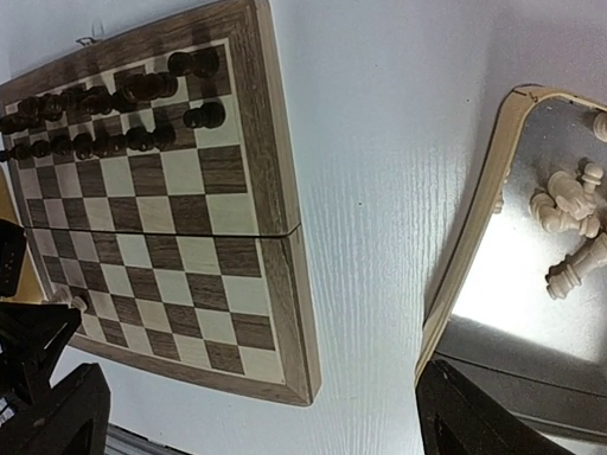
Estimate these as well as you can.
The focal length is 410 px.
How far forward is the board at (177, 241), measured from the fingertips along where the gripper points? Measure in millimeters. Digits only. 172
How far does the cream-white pawn at (599, 252) lie from the point of view of this shot? Measure in millimeters. Digits only. 174
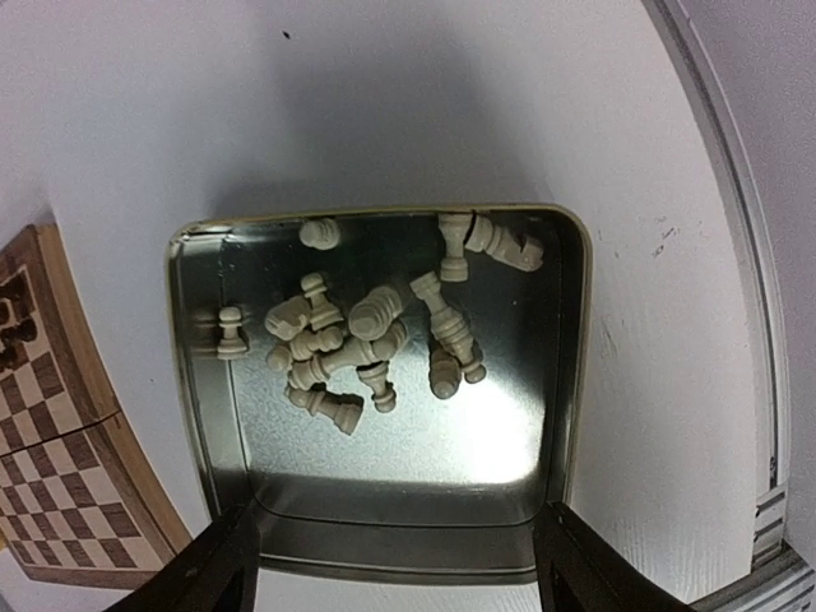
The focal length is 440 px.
How far forward is the cream-white pawn at (319, 402), measured from the fingertips along where the gripper points? Measure in millimeters. Digits only. 118
How far does the metal tin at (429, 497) lie from the point of view of this shot? Measure in millimeters. Digits only. 241
